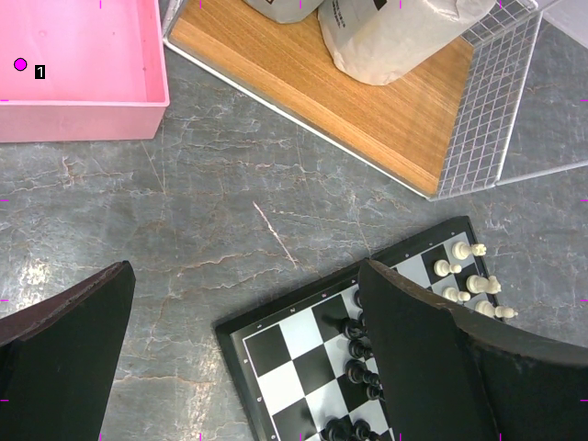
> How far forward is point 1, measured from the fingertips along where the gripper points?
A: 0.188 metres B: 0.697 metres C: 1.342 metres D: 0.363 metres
A
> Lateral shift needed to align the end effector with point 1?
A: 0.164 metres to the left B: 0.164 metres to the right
A
